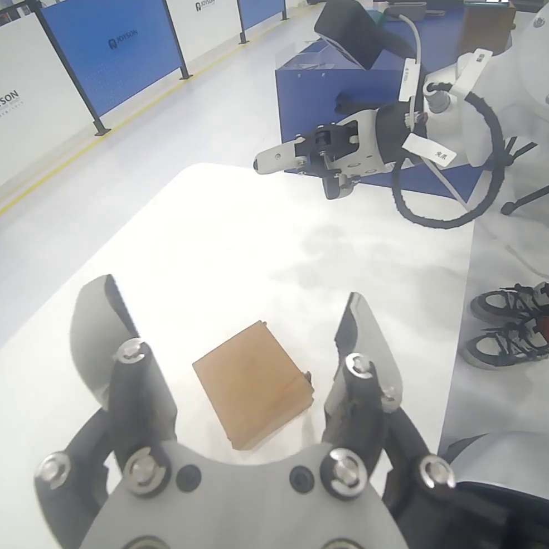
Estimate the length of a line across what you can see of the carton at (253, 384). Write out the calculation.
Actual span ≈ 7.7 cm
Endpoints: (215, 410), (292, 360)
Apparent span = √((292 − 215)² + (410 − 360)²) = 92 px
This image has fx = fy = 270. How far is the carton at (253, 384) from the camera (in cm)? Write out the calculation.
Depth = focal length × actual span / apparent span = 270 × 7.7 / 92 = 22.6 cm
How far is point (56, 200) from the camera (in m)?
2.172
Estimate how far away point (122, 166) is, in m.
2.254
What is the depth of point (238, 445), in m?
0.214
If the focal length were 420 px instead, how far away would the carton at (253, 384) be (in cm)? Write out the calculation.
Depth = focal length × actual span / apparent span = 420 × 7.7 / 92 = 35.2 cm
